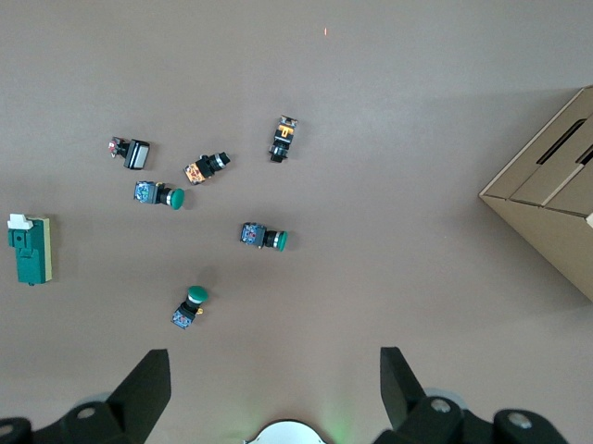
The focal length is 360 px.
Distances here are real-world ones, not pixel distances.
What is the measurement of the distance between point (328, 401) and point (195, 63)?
68.4cm

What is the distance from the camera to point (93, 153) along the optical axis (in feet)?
2.090

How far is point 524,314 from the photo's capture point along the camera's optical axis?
674mm

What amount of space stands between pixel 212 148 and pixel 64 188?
0.286m

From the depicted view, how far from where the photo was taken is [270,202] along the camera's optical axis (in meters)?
0.646

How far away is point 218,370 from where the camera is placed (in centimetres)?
71.1

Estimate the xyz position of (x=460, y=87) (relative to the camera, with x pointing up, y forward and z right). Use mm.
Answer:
(231, 603, 275)

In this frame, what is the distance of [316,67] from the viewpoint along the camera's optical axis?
60.3 cm

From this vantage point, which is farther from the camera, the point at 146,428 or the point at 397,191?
the point at 397,191

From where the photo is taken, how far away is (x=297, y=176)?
2.090 ft

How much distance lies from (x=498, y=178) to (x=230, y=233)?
0.483 meters

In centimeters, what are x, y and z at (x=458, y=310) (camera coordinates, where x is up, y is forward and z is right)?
(-16.5, 67.6, 30.2)

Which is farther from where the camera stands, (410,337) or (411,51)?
(410,337)

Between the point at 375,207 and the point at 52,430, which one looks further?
the point at 375,207

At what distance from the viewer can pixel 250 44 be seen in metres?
0.599

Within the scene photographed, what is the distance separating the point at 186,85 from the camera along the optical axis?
0.613 meters

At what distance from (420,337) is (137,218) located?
57.8 centimetres

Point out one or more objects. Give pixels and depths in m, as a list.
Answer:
- table (273,355): 0.702 m
